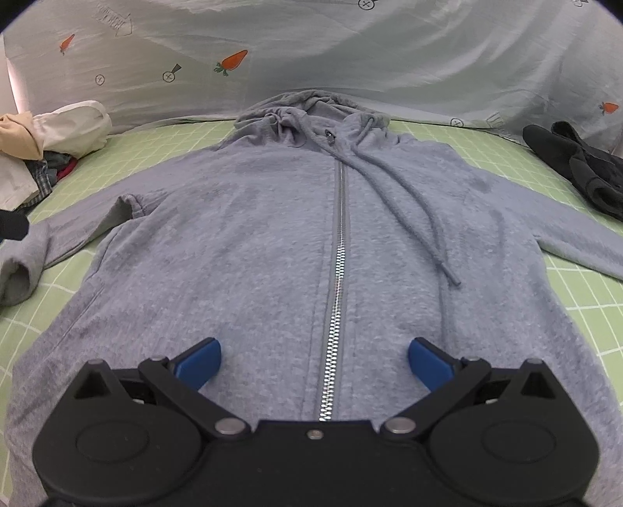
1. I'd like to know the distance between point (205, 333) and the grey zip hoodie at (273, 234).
9 centimeters
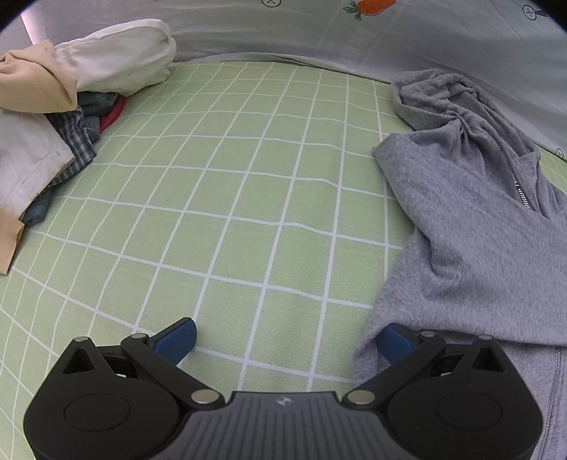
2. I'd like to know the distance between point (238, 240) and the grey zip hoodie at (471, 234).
17 centimeters
